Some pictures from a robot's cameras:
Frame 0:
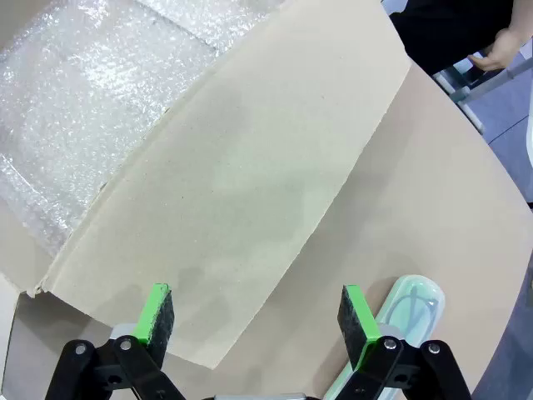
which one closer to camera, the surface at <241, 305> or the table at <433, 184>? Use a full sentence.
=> Of the surface at <241, 305> and the table at <433, 184>, the camera is closer to the surface at <241, 305>.
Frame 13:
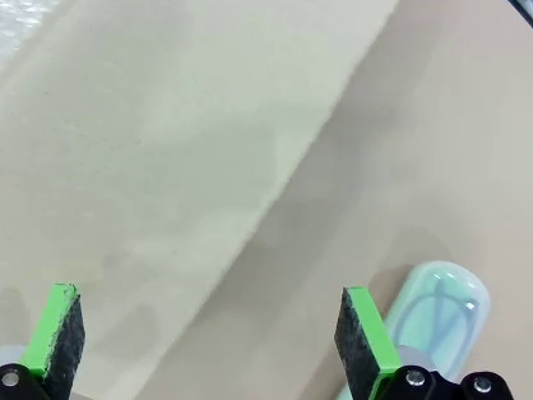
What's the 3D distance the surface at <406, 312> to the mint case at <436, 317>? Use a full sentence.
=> A string stretched from the surface at <406, 312> to the mint case at <436, 317> would measure 24 millimeters.
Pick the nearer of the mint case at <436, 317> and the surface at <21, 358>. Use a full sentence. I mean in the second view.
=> Of the mint case at <436, 317> and the surface at <21, 358>, the camera is closer to the surface at <21, 358>.
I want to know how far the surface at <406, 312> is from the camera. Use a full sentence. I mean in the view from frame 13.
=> The distance between the camera and the surface at <406, 312> comes out to 265 millimeters.
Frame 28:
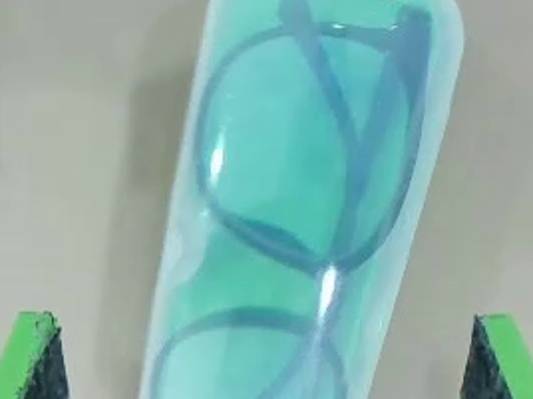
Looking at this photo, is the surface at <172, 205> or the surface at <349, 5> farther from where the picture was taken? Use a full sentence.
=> For the surface at <172, 205> versus the surface at <349, 5>, the deeper object is the surface at <172, 205>.
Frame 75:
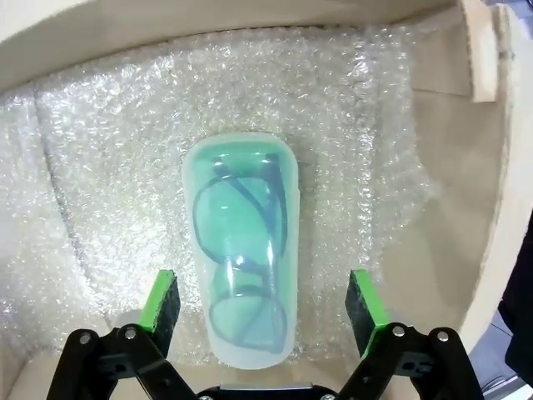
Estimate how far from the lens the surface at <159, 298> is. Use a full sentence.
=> The surface at <159, 298> appears at a camera distance of 112 millimeters.
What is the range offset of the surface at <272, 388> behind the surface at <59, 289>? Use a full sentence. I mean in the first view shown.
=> The distance from the camera to the surface at <272, 388> exceeds that to the surface at <59, 289> by 111 millimeters.
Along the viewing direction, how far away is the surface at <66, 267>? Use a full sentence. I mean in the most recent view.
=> The z-distance from the camera to the surface at <66, 267> is 191 millimeters.
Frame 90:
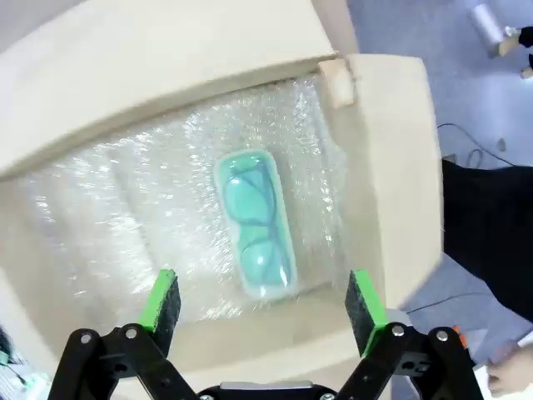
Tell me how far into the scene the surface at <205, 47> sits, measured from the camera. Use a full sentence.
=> Measured from the camera, the surface at <205, 47> is 188 millimeters away.
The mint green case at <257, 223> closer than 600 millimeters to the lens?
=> Yes
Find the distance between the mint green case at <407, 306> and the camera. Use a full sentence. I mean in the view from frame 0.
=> The mint green case at <407, 306> appears at a camera distance of 254 millimeters.
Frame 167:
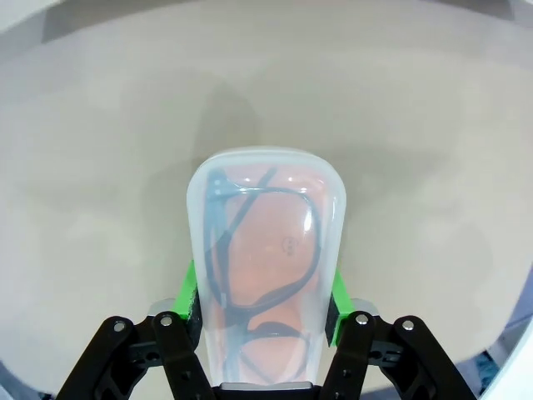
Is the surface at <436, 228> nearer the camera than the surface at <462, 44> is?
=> No
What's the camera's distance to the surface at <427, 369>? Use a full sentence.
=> The distance between the lens and the surface at <427, 369> is 73 millimeters.
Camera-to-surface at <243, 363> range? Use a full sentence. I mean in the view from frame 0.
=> The camera is separated from the surface at <243, 363> by 233 millimeters.
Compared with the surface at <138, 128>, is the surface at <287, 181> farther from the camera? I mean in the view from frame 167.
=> No
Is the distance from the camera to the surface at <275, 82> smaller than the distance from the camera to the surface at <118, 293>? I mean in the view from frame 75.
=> Yes
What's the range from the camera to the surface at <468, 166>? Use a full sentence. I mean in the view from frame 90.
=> Seen from the camera, the surface at <468, 166> lies at a depth of 1316 millimeters.
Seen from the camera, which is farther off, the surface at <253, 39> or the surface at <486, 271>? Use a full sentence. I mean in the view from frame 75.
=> Of the surface at <253, 39> and the surface at <486, 271>, the camera is farther from the surface at <253, 39>.
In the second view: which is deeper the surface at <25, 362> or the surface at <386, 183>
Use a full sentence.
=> Seen from the camera, of the surface at <25, 362> and the surface at <386, 183> the further one is the surface at <386, 183>.
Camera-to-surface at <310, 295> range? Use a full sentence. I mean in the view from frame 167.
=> Looking through the camera, the surface at <310, 295> is about 127 millimeters away.
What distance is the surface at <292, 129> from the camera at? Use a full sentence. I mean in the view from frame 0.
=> Seen from the camera, the surface at <292, 129> lies at a depth of 186 millimeters.
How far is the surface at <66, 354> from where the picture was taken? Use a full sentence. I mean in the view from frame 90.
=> The surface at <66, 354> sits 73 millimeters from the camera.
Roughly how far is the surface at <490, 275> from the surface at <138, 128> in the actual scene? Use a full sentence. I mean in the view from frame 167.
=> A string stretched from the surface at <490, 275> to the surface at <138, 128> would measure 294 millimeters.
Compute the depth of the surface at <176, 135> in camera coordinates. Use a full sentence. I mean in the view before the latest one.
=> The z-distance from the camera to the surface at <176, 135> is 283 millimeters.
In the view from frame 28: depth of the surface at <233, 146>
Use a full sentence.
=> Judging by eye, the surface at <233, 146> is 170 millimeters from the camera.
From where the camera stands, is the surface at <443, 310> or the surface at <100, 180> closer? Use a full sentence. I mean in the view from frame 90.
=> Of the surface at <443, 310> and the surface at <100, 180>, nearest the camera position is the surface at <100, 180>.
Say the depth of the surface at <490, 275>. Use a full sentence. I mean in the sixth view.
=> The camera sees the surface at <490, 275> at a depth of 211 millimeters.
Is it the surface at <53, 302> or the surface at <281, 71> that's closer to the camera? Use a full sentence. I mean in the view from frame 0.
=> Comparing the surface at <53, 302> and the surface at <281, 71>, the smaller distance from the camera belongs to the surface at <281, 71>.
